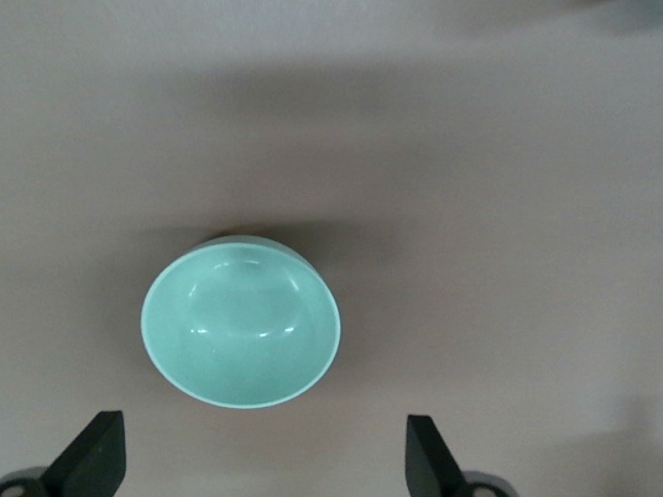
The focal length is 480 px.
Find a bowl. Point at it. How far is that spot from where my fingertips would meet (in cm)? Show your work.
Where the fingertips would meet: pixel (269, 424), depth ≈ 16.4 cm
Bowl: pixel (241, 317), depth ≈ 37.4 cm
Ahead = object depth - fingertip depth = 37.4 - 16.4 = 21.0 cm
Right of the fingertips ≈ -3.6 cm
Down from the fingertips ≈ -0.8 cm
Total distance = sqrt(ahead^2 + right^2 + down^2) = sqrt(21.0^2 + (-3.6)^2 + (-0.8)^2) = 21.3 cm
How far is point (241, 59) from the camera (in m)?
0.300
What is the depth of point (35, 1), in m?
0.282
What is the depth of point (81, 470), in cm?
12.0
